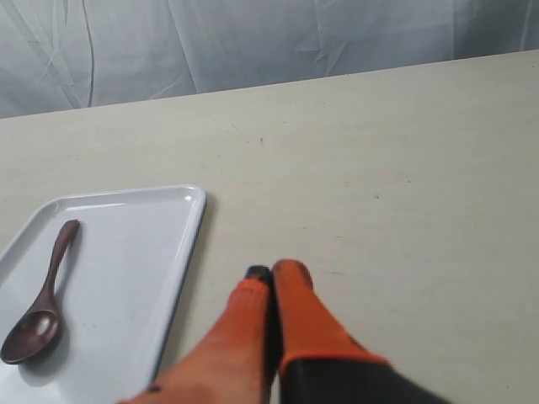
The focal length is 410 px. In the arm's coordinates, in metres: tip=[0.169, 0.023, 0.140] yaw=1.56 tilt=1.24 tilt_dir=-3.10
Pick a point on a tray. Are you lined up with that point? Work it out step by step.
Tray: at (173, 253)
Spot straight below the gripper: below the image
Gap right in the image ≈ -0.106 m
Gap up in the image ≈ 0.178 m
Image right, in the arm's axes = (cos(yaw), sin(yaw)) = (cos(1.56), sin(1.56)) = (0.011, 1.000)
Image up, in the arm's axes = (-sin(yaw), cos(yaw)) = (-1.000, 0.011)
Move = gap right * image right + gap up * image up = -0.106 * (0.011, 1.000) + 0.178 * (-1.000, 0.011) = (-0.179, -0.104) m
Goal = tip + move = (0.169, 0.023) + (-0.179, -0.104) = (-0.010, -0.081) m
Length of the move = sqrt((-0.179)^2 + (-0.104)^2) = 0.207 m
Lined up (within 0.02 m)? 0.207 >= 0.02, so no
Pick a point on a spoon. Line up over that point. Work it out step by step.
Spoon: at (38, 304)
Spot straight below the gripper: below the image
Gap right in the image ≈ -0.208 m
Gap up in the image ≈ 0.131 m
Image right, in the arm's axes = (cos(yaw), sin(yaw)) = (cos(1.56), sin(1.56)) = (0.011, 1.000)
Image up, in the arm's axes = (-sin(yaw), cos(yaw)) = (-1.000, 0.011)
Move = gap right * image right + gap up * image up = -0.208 * (0.011, 1.000) + 0.131 * (-1.000, 0.011) = (-0.133, -0.207) m
Goal = tip + move = (0.169, 0.023) + (-0.133, -0.207) = (0.036, -0.184) m
Length of the move = sqrt((-0.133)^2 + (-0.207)^2) = 0.246 m
Already lined up (within 0.02 m)? 0.246 >= 0.02, so no
